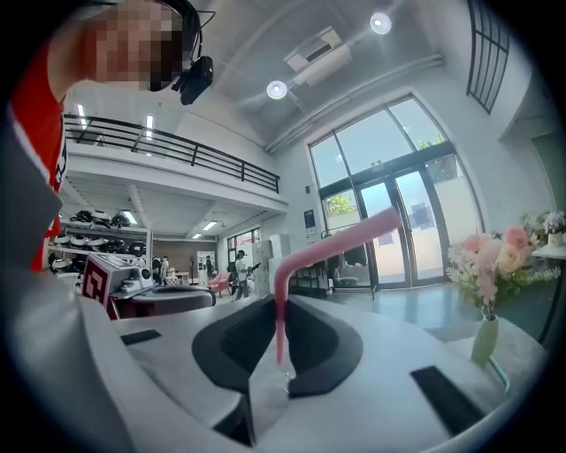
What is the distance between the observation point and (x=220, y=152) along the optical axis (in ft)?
9.665

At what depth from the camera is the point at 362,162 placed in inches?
118.03

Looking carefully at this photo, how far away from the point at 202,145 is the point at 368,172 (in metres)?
4.066

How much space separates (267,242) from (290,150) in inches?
124.90

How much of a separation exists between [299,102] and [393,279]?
5214 millimetres

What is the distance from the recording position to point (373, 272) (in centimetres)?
252.7

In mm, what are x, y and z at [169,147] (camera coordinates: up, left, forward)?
(1704, 2506, 2147)

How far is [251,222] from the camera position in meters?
5.182

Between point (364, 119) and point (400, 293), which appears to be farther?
point (364, 119)

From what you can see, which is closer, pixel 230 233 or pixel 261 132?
pixel 261 132

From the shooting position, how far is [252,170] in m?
3.631

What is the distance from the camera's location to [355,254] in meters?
2.780

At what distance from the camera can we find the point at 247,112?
11.987 feet

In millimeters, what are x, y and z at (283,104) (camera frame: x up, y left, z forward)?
(4011, 4, 3573)

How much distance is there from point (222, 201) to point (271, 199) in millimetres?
1323

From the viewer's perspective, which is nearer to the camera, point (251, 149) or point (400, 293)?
point (400, 293)

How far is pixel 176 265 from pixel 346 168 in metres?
8.018

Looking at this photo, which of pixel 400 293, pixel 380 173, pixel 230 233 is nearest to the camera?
pixel 400 293

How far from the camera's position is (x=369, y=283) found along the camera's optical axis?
2.549 metres

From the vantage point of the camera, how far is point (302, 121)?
3405 millimetres

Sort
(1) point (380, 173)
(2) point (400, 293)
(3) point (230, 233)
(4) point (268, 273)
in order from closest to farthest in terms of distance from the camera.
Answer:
(2) point (400, 293) < (1) point (380, 173) < (4) point (268, 273) < (3) point (230, 233)

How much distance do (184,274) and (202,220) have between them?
3.531 metres

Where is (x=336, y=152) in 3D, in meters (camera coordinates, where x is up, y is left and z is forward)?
(2.140, -1.566, 3.521)
